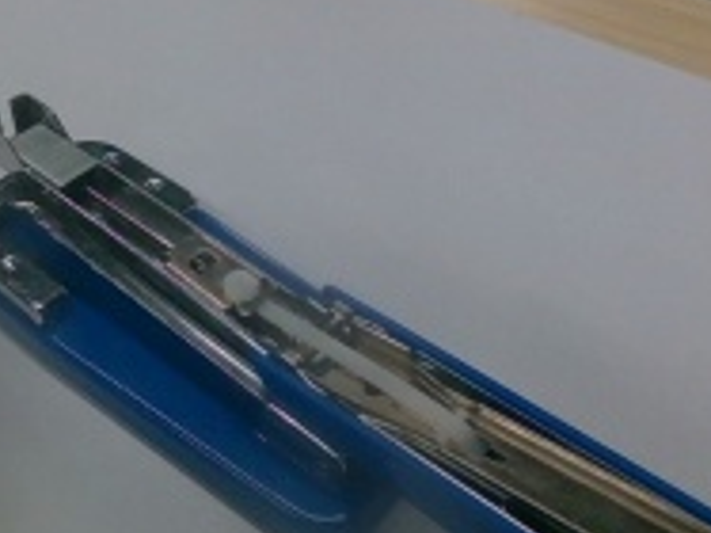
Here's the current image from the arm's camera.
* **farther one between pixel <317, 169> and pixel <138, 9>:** pixel <138, 9>
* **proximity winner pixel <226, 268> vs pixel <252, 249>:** pixel <226, 268>
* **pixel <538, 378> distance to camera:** 200 millimeters
